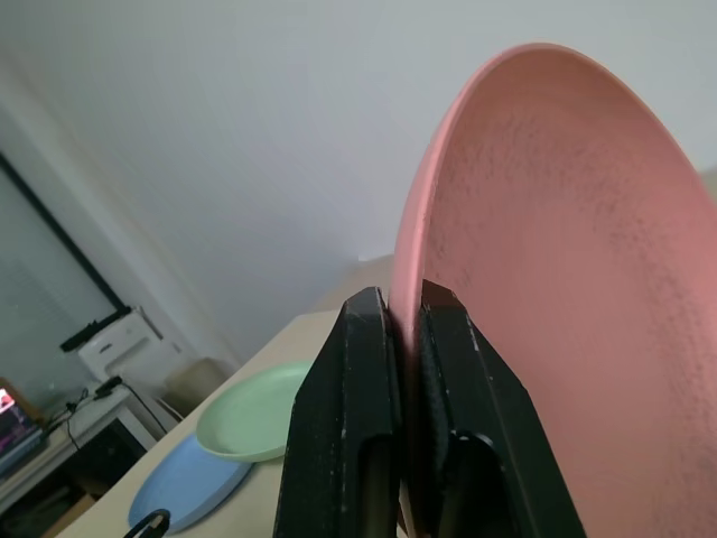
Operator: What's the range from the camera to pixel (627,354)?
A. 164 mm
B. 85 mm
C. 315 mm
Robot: A
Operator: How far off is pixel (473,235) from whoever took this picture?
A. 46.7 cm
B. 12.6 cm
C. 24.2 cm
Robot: B
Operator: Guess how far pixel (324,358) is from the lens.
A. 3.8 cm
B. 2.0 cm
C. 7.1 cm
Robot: C
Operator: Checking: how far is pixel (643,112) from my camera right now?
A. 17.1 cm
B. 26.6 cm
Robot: A
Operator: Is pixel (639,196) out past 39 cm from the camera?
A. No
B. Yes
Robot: A
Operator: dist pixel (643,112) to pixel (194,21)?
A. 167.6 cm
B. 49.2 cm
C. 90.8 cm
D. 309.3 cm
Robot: C
